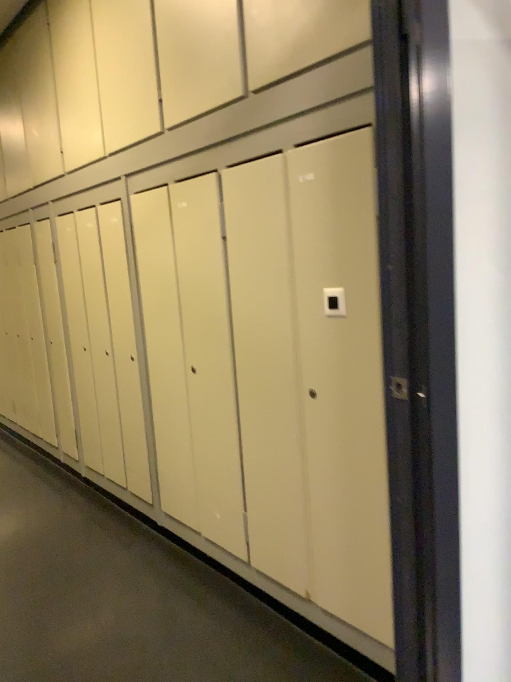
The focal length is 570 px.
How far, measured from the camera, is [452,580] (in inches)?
53.1

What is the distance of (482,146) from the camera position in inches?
56.3

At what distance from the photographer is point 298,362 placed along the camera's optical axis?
194 cm

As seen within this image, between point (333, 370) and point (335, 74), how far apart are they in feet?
2.91

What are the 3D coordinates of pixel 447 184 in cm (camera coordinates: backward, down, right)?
(-123, -32, 42)

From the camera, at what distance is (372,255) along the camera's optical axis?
1620 mm

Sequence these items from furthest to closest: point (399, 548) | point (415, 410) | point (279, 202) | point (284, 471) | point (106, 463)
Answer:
point (106, 463) > point (284, 471) > point (279, 202) > point (399, 548) > point (415, 410)

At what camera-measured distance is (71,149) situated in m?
3.20

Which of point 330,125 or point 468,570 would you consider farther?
point 330,125

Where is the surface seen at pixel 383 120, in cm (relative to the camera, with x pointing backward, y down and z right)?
(-135, -51, 31)

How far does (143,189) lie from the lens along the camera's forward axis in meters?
2.63

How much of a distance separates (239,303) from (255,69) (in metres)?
0.82

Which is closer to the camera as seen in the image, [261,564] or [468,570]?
[468,570]

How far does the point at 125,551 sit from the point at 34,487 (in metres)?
1.26

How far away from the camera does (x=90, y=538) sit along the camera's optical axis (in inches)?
120

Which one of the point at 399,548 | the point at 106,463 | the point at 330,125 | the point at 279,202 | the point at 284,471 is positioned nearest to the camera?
the point at 399,548

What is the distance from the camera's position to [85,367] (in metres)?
3.49

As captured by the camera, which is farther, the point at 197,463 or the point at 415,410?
the point at 197,463

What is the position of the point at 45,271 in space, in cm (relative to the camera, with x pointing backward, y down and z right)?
(-384, -42, -142)

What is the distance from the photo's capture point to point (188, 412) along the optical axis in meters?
2.56

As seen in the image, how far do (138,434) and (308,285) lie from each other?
1566 mm

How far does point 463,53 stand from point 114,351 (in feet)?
7.53

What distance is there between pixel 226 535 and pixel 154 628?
455 millimetres
